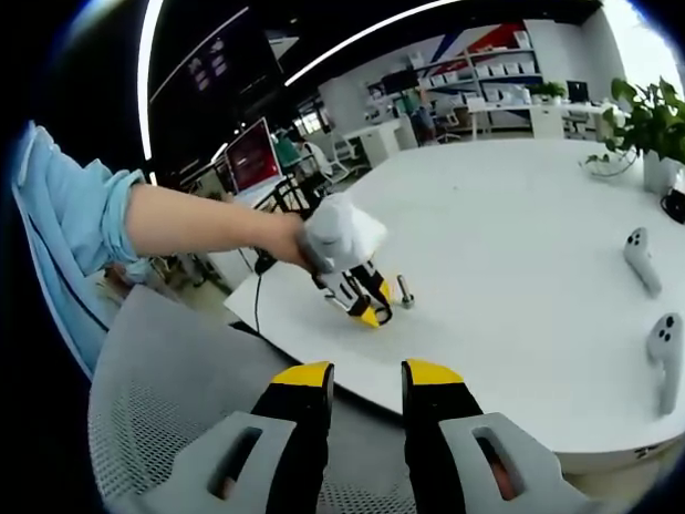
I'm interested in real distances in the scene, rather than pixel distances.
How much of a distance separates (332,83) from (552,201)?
5.797 metres

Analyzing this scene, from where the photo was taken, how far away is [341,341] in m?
0.340

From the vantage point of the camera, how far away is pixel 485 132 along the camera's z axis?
11.870ft

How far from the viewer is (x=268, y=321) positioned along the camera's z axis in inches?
18.27

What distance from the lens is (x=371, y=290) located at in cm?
34.2

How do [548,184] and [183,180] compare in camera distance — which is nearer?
[548,184]

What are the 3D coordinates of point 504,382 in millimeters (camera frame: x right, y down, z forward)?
(172, 136, 181)

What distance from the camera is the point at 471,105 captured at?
6.635 ft

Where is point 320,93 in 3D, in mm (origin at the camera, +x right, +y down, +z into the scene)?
(-602, -3991, 4709)

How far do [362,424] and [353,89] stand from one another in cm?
582.7

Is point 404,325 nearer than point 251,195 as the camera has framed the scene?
Yes

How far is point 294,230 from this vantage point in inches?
10.68

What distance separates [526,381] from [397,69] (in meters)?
5.657

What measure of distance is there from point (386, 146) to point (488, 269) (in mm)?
3382

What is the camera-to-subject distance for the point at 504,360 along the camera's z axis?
201 millimetres

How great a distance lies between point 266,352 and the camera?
384mm

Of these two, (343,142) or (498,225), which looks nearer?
(498,225)

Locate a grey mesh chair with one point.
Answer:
(175, 403)
